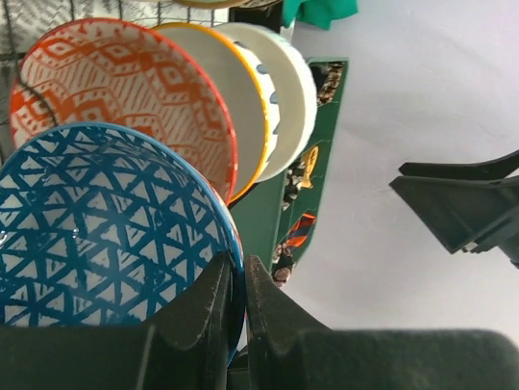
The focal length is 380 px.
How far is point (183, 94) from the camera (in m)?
0.183
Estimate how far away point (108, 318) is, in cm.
17.3
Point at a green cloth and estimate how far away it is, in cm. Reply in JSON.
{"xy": [319, 4], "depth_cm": 49.1}
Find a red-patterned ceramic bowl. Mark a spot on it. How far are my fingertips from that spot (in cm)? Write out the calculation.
Where the fingertips would meet: pixel (236, 263), depth ≈ 14.9 cm
Red-patterned ceramic bowl: pixel (101, 69), depth ≈ 18.9 cm
Forward = object depth - fingertip depth = 18.9 - 14.9 = 4.0 cm
Right of the fingertips ≈ -6.9 cm
Down from the fingertips ≈ -9.2 cm
Distance = √(forward² + right² + down²) = √(4.0² + (-6.9)² + (-9.2)²) = 12.2 cm
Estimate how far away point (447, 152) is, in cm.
54.1
